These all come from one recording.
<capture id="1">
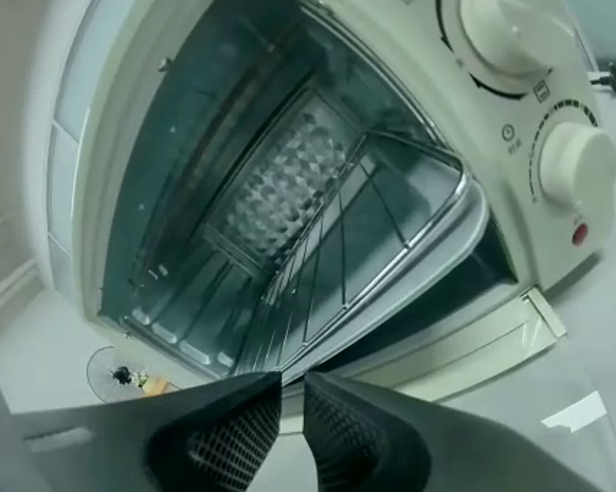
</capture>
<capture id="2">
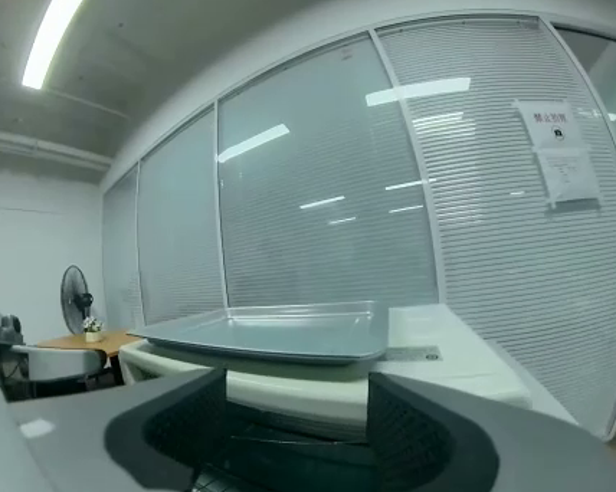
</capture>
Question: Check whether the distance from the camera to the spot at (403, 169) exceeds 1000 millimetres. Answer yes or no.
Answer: no

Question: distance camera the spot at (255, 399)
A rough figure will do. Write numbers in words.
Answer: one hundred twenty-six millimetres

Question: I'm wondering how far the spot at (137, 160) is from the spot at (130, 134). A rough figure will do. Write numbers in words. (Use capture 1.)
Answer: twenty-one millimetres

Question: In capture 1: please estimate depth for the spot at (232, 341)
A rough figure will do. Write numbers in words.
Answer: two hundred eighty-one millimetres

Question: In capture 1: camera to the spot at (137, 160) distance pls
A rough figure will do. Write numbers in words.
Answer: one hundred three millimetres

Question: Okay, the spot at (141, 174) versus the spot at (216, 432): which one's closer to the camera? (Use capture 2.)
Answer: the spot at (216, 432)

